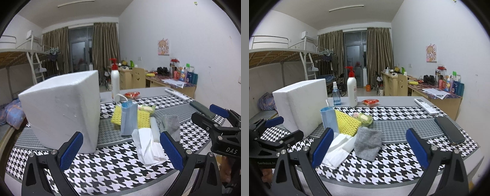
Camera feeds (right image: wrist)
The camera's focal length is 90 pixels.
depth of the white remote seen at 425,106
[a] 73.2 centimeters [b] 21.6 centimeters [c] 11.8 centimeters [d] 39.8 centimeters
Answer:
[d] 39.8 centimeters
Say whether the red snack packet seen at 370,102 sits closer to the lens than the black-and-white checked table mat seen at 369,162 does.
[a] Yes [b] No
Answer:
[b] No
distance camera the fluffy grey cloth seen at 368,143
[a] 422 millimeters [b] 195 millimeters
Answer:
[b] 195 millimeters
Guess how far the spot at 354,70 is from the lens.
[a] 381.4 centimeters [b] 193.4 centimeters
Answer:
[a] 381.4 centimeters
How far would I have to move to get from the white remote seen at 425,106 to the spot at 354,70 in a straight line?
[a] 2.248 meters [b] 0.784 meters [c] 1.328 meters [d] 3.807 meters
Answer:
[d] 3.807 meters
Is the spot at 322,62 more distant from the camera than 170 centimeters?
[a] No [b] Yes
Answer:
[b] Yes
